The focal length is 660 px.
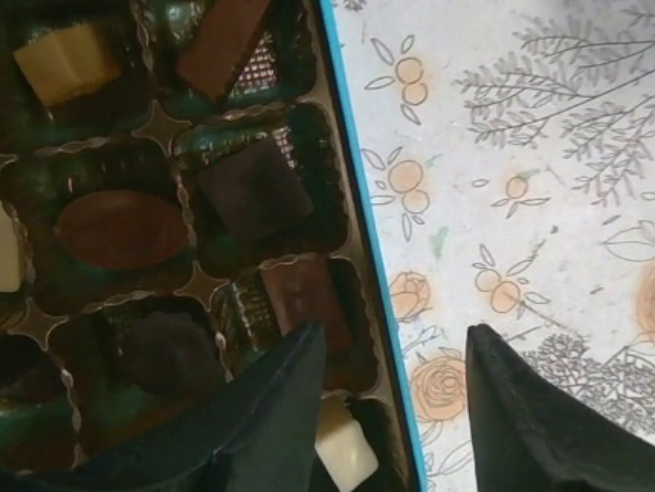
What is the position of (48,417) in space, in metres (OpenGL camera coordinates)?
(-0.081, -0.050, -0.201)

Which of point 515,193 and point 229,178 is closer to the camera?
point 229,178

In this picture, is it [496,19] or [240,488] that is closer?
[240,488]

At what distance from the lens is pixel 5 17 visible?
182 millimetres

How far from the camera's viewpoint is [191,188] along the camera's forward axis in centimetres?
19.7

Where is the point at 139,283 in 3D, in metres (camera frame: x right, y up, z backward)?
(-0.053, -0.011, -0.195)

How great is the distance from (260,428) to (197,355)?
0.118 metres

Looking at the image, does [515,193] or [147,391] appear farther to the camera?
[515,193]

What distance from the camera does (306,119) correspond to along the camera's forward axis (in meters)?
0.186

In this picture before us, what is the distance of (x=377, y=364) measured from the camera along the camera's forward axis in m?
0.192

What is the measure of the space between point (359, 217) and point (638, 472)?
0.123 meters

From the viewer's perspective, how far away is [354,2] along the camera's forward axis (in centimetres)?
22.2

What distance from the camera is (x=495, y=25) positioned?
0.750ft

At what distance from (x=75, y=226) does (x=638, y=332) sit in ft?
0.691

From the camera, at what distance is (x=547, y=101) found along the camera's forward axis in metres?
0.235

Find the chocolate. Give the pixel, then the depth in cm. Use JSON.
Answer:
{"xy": [121, 228], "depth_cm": 19.4}

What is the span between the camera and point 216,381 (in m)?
0.204

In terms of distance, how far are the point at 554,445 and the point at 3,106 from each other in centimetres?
16.6
